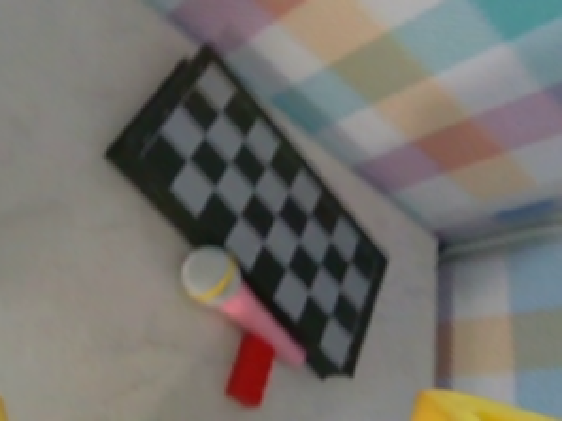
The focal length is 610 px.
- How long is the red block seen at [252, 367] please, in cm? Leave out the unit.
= 6.6
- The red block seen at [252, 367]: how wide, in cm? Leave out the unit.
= 3.9
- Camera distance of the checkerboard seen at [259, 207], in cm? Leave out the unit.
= 64.1
